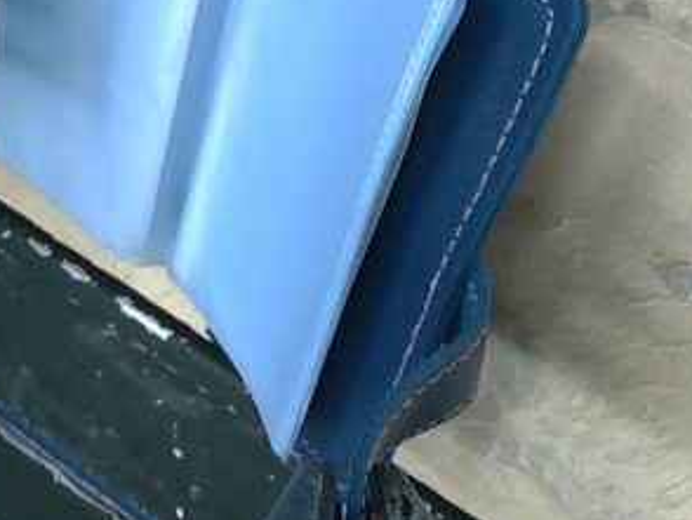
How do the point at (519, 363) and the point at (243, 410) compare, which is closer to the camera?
the point at (519, 363)
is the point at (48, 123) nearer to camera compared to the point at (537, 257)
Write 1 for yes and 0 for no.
0
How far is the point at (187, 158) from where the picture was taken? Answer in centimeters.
19.6 centimeters
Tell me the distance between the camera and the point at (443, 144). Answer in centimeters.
16.1 centimeters
